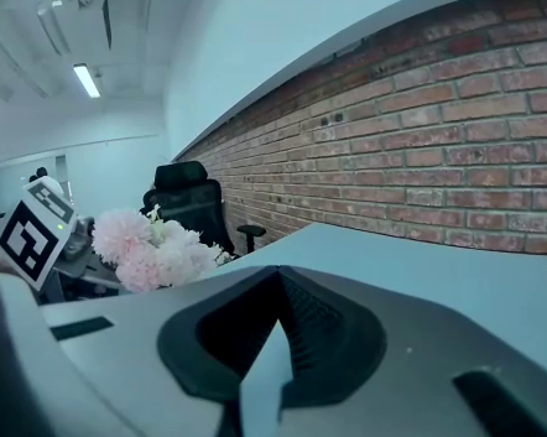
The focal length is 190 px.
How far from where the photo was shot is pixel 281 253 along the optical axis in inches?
25.95

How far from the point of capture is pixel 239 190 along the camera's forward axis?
4.887 ft

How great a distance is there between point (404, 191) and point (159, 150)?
458.0 cm

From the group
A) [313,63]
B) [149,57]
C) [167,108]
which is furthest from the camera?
[167,108]

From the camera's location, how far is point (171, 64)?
236.1 cm

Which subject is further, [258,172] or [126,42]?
[126,42]

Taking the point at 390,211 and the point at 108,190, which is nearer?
the point at 390,211

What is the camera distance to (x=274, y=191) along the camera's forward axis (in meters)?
1.086

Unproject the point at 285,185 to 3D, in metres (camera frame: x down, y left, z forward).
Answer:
(-0.177, -0.062, 0.984)

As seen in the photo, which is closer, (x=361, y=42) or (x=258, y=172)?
(x=361, y=42)

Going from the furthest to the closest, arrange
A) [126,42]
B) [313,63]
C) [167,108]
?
[167,108] → [126,42] → [313,63]

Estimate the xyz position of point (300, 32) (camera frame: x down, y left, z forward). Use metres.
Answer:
(-0.623, -0.087, 0.437)

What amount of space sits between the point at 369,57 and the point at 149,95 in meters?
4.798

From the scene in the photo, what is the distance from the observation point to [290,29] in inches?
18.01

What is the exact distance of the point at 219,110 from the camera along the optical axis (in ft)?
3.592

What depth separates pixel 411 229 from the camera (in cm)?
52.7

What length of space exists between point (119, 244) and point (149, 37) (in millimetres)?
3386

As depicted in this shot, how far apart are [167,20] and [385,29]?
284.9 cm

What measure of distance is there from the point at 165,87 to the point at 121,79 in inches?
41.14

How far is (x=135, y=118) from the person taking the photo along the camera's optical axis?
3233 mm

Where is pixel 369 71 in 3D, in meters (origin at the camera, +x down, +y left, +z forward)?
(-0.459, -0.312, 0.436)

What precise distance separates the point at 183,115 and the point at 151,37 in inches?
57.09

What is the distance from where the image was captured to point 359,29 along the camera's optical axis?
0.324 metres
